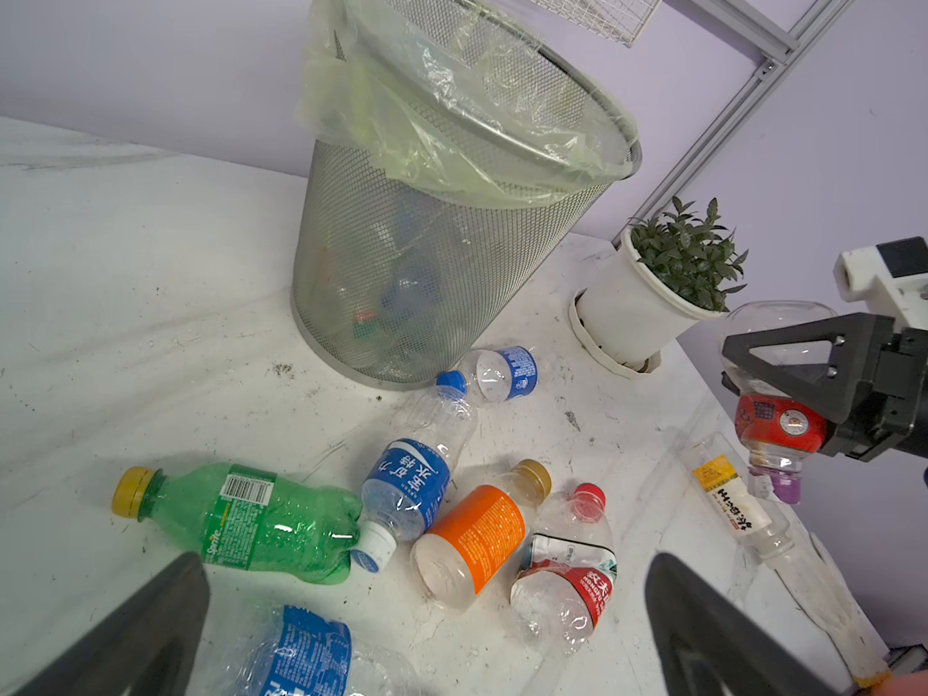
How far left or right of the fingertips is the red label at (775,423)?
Right by 9.9 in

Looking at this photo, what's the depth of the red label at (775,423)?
12.3 in

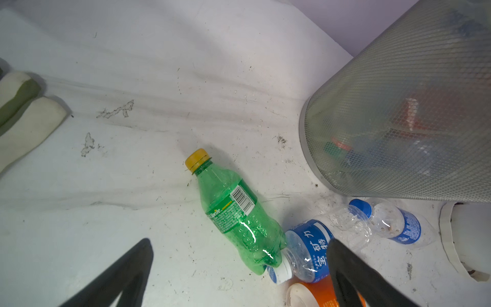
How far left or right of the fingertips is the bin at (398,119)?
Right by 6.5 in

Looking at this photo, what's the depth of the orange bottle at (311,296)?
8.3 in

